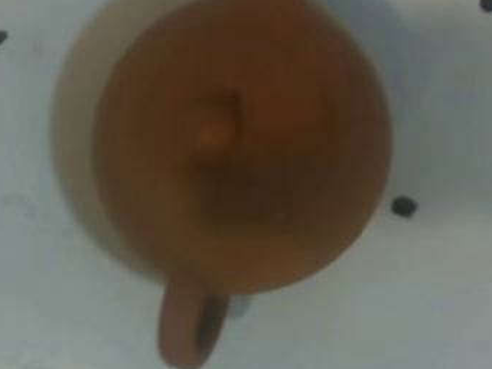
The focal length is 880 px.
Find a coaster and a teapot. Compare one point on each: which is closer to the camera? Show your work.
Coaster: at (78, 124), depth ~ 30.4 cm
Teapot: at (243, 144), depth ~ 22.7 cm
Comparison: 22.7 < 30.4
Closer: teapot
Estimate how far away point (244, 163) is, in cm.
22.8
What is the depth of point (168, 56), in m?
0.236
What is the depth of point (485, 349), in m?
0.294
